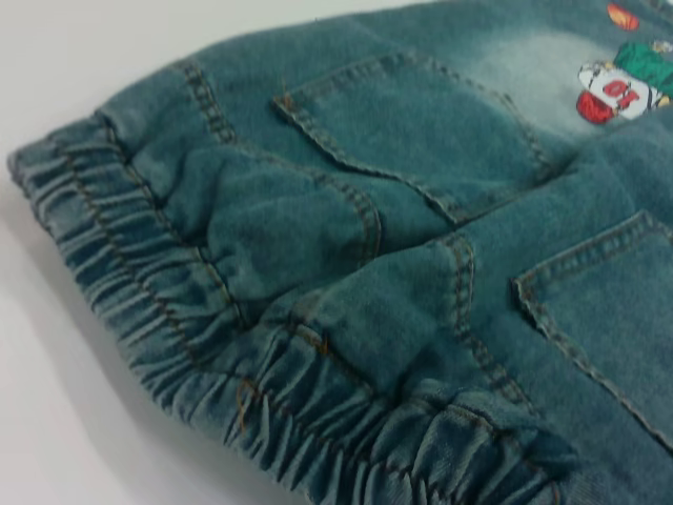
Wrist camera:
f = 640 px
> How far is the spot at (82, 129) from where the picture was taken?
0.270 metres.
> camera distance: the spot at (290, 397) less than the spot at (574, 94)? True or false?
True.
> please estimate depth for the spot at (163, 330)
0.235 metres.
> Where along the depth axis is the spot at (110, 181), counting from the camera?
0.264 metres.
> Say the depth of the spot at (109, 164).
0.267 metres.
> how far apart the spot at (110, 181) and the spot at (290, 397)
0.117 metres.
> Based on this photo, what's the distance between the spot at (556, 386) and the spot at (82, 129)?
0.221 metres.
